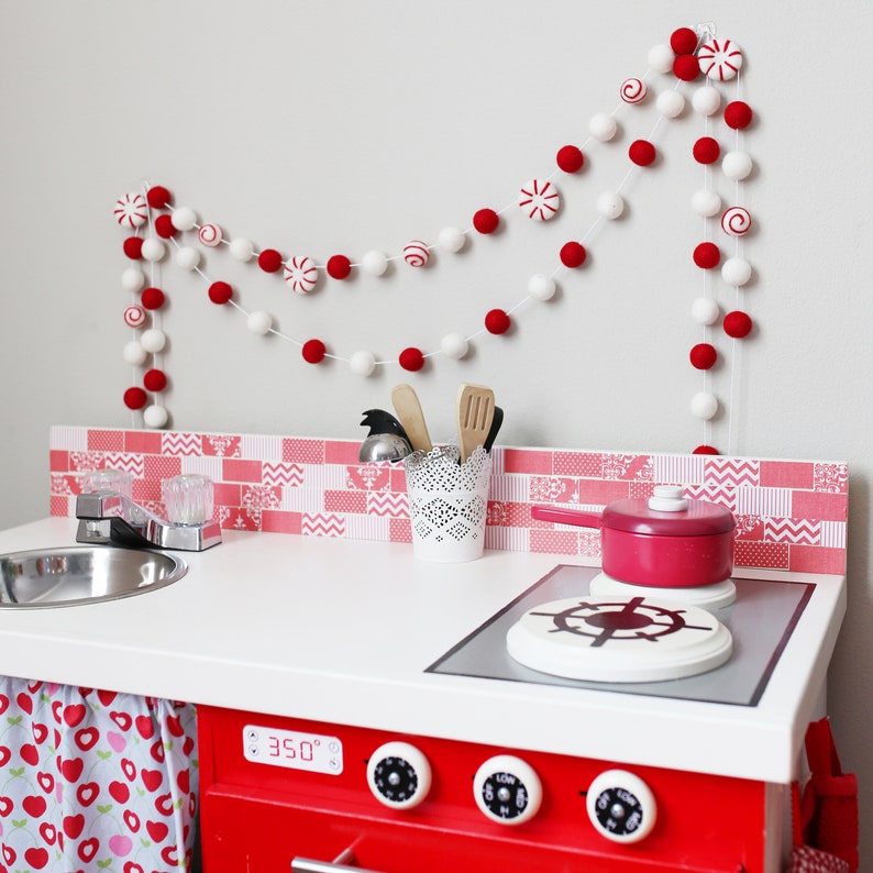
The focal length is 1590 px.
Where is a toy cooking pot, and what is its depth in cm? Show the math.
Position in the image: (659, 538)
Edge pixels: (531, 514), (731, 551)
Span in pixels = √((731 - 531)² + (551 - 514)²) = 203 px
Actual span ≈ 19.9 cm
Depth = focal length · actual span / span in pixels = 1590 · 19.9 / 203 = 155.9 cm
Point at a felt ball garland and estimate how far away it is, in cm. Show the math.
Position in the image: (485, 223)
Edge pixels: (133, 316), (749, 166)
Span in pixels = √((749 - 133)² + (316 - 166)²) = 634 px
Actual span ≈ 71.2 cm
Depth = focal length · actual span / span in pixels = 1590 · 71.2 / 634 = 178.6 cm
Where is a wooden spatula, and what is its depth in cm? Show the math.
Position in the image: (473, 417)
Edge pixels: (462, 463), (477, 385)
Span in pixels = √((477 - 462)² + (463 - 385)²) = 79 px
Actual span ≈ 8.7 cm
Depth = focal length · actual span / span in pixels = 1590 · 8.7 / 79 = 175.1 cm
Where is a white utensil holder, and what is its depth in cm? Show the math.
Position in the image: (448, 504)
Edge pixels: (448, 562), (449, 445)
Span in pixels = √((449 - 448)² + (562 - 445)²) = 117 px
Actual span ≈ 12.7 cm
Depth = focal length · actual span / span in pixels = 1590 · 12.7 / 117 = 172.6 cm
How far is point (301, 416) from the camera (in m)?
1.95
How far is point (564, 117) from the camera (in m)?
1.78
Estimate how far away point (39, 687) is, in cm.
152.8
